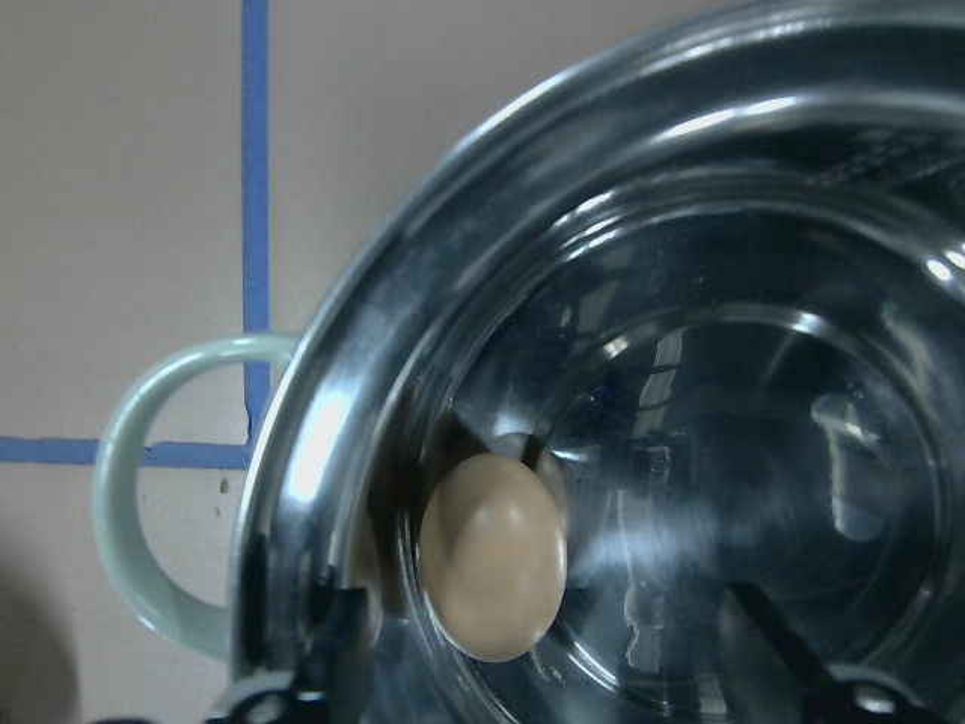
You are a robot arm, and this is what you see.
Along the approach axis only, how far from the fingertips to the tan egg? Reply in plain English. The forward distance from the fingertips along the gripper's pointing direction to the tan egg is 2.8 centimeters.
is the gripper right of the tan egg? Yes.
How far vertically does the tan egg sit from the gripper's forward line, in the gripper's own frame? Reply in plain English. To bring the jaws onto the tan egg vertically in the wrist view, the gripper should travel 0.8 centimeters up.
